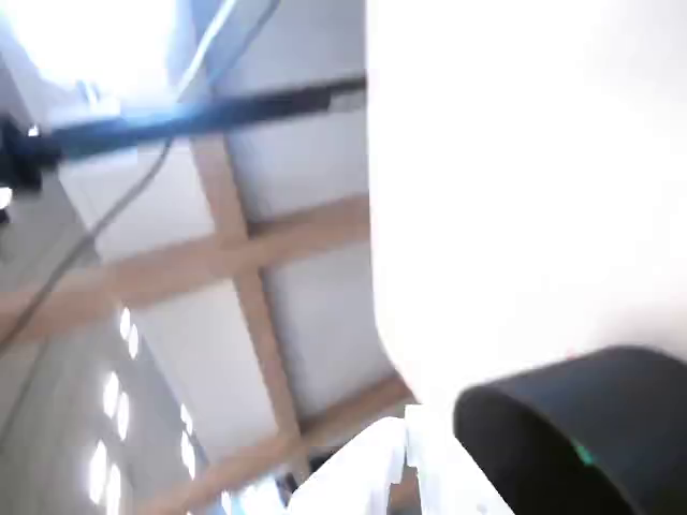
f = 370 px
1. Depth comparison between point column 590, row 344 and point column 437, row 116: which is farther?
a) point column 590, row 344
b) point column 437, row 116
b)
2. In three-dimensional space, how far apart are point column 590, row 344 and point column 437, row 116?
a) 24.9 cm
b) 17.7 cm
b)
